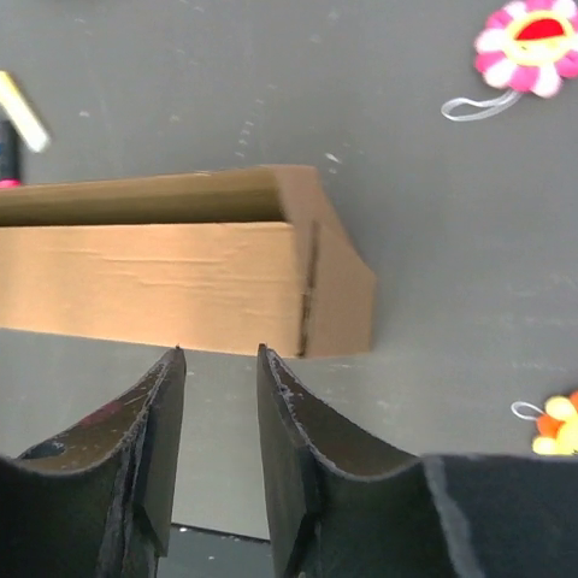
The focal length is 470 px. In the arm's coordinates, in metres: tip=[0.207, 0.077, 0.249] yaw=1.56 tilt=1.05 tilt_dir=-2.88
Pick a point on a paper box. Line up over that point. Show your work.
Paper box: pixel (228, 261)
Spot straight below the gripper: (355, 351)
Error right in the picture ≈ -0.023 m
Error up in the picture ≈ 0.042 m
Picture right, in the arm's axes = (cos(yaw), sin(yaw)) = (cos(1.56), sin(1.56)) = (0.011, 1.000)
Picture up, in the arm's axes = (-sin(yaw), cos(yaw)) = (-1.000, 0.011)
Move = error right · picture right + error up · picture up = -0.023 · (0.011, 1.000) + 0.042 · (-1.000, 0.011) = (-0.042, -0.023) m
New position = tip + move = (0.207, 0.077) + (-0.042, -0.023) = (0.165, 0.054) m
Length of the move = √((-0.042)² + (-0.023)²) = 0.048 m
Lined up before the move (within 0.02 m)? 0.048 ≥ 0.02, so no
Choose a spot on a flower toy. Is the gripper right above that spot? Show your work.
Flower toy: pixel (536, 42)
Spot straight below the gripper: (355, 351)
Error right in the picture ≈ 0.130 m
Error up in the picture ≈ 0.204 m
Picture right, in the arm's axes = (cos(yaw), sin(yaw)) = (cos(1.56), sin(1.56)) = (0.011, 1.000)
Picture up, in the arm's axes = (-sin(yaw), cos(yaw)) = (-1.000, 0.011)
Move = error right · picture right + error up · picture up = 0.130 · (0.011, 1.000) + 0.204 · (-1.000, 0.011) = (-0.203, 0.132) m
New position = tip + move = (0.207, 0.077) + (-0.203, 0.132) = (0.004, 0.209) m
Length of the move = √((-0.203)² + 0.132²) = 0.242 m
Lined up (within 0.02 m)? 0.242 ≥ 0.02, so no
